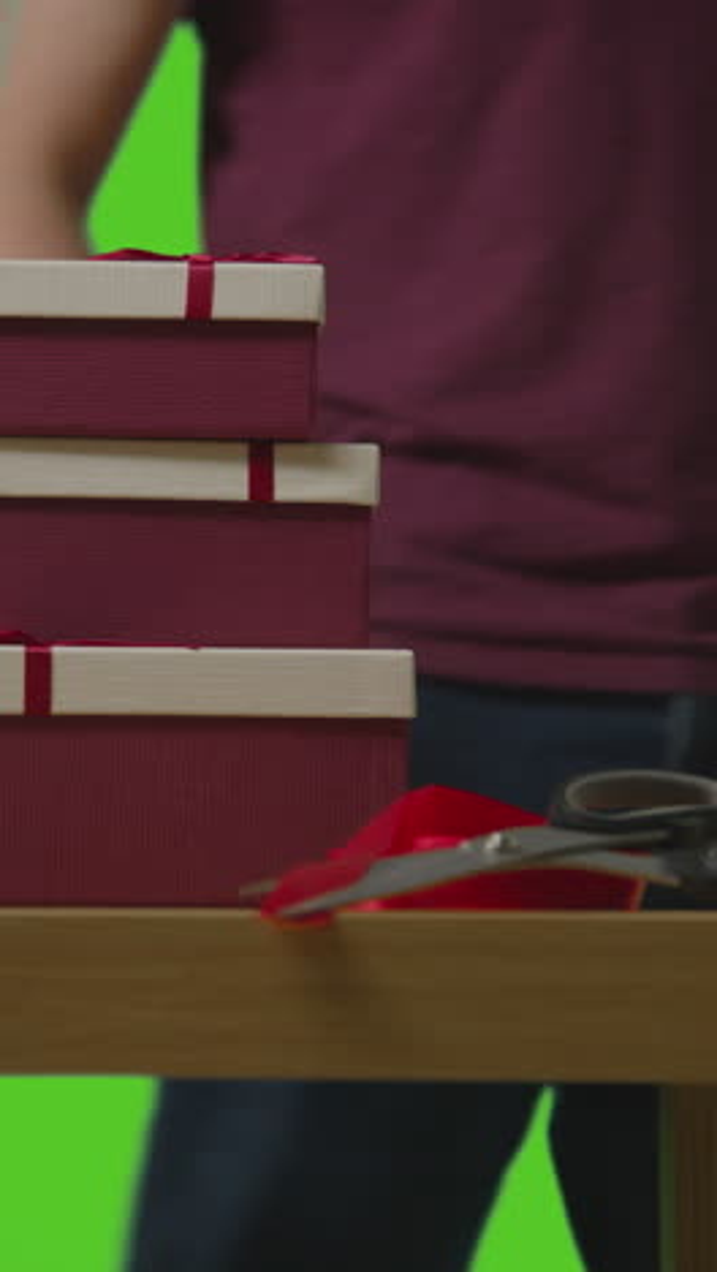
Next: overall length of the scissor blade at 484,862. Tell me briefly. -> About 0.16 m, I think.
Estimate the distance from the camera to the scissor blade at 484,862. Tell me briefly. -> The camera is 1.20 m from the scissor blade at 484,862.
